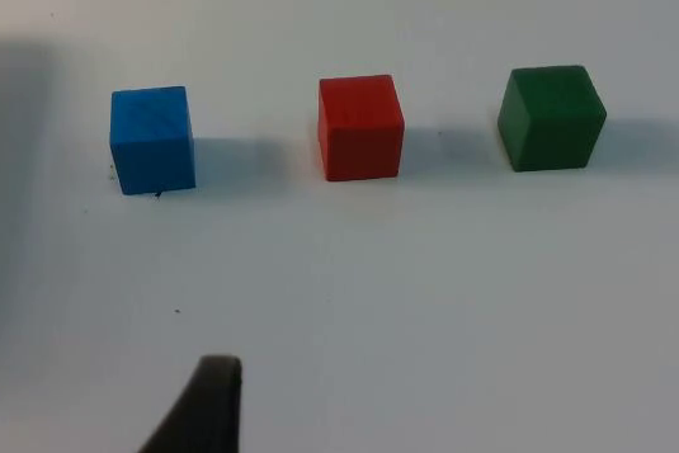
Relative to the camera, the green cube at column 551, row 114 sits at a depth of 47 centimeters.
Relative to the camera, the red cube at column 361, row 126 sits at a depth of 47 centimeters.
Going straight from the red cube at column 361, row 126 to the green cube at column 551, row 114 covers 12 centimeters.
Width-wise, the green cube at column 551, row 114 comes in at 7 centimeters.
